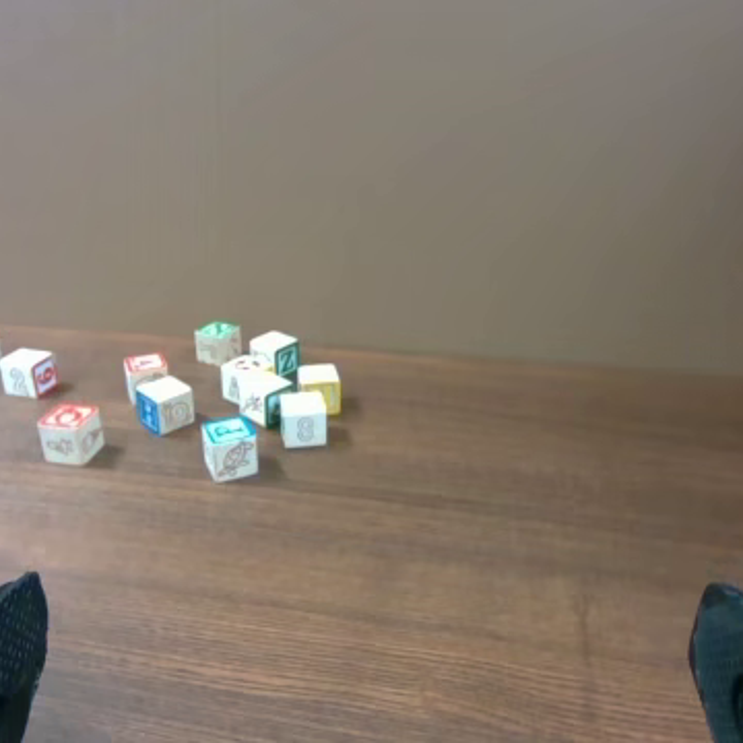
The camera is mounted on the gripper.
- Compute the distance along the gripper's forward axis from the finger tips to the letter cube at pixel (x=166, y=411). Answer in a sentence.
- Projected onto the approach axis, the distance from the fingertips to the letter cube at pixel (x=166, y=411) comes to 35 centimeters.
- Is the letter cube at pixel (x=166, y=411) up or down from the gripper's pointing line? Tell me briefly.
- Move the gripper down.
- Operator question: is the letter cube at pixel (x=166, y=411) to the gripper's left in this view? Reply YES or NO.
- YES
